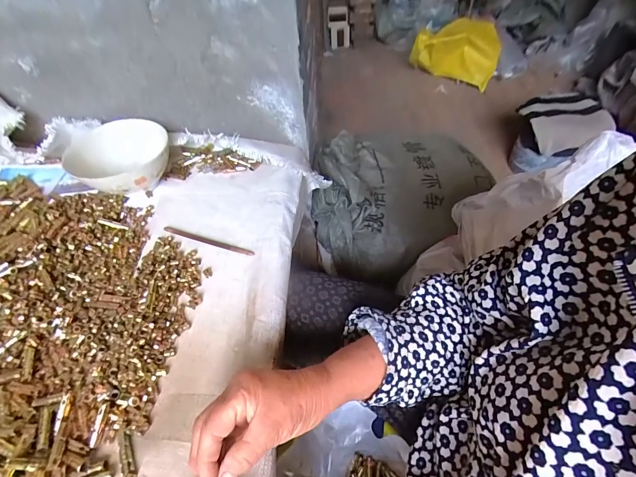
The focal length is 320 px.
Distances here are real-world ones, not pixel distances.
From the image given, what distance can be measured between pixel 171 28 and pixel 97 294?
14.61 inches

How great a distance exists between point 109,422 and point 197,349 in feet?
0.341

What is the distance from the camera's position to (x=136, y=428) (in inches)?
12.72

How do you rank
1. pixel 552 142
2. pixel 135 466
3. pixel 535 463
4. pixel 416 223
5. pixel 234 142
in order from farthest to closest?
1. pixel 552 142
2. pixel 416 223
3. pixel 234 142
4. pixel 135 466
5. pixel 535 463

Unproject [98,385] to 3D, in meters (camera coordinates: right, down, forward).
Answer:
(-0.238, 0.159, 0.348)

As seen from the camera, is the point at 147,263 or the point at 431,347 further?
the point at 147,263

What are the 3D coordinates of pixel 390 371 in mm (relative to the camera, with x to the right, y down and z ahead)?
(68, 125, 302)

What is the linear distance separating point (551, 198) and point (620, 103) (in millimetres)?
2060

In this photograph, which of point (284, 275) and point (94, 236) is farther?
point (94, 236)

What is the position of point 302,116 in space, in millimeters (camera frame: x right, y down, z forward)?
(-27, -213, 563)

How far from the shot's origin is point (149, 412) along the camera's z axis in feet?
1.094

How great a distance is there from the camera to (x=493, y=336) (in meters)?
0.312

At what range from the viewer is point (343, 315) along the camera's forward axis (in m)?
0.398

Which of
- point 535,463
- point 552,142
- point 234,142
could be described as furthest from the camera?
point 552,142

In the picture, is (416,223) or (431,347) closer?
(431,347)

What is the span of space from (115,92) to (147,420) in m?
0.489

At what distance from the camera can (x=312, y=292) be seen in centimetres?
40.8

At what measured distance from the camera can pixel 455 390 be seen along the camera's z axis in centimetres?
34.0

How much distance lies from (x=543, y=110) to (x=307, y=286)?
1651mm

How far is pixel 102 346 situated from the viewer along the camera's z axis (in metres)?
0.374

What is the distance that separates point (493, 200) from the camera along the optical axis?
537 mm

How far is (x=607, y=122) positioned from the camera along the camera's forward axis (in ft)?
4.924

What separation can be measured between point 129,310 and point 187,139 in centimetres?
28.5
